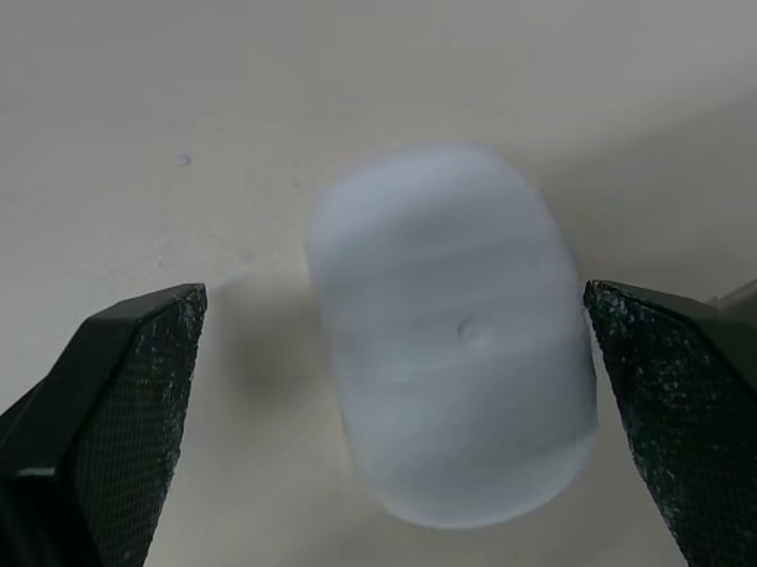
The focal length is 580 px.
Let's figure out how wide the soap seen at (447, 287) is.
4.2 cm
How far from the camera would you say the soap seen at (447, 287) is?
9.0 cm
Let me know the length of the soap seen at (447, 287).
7.2 cm
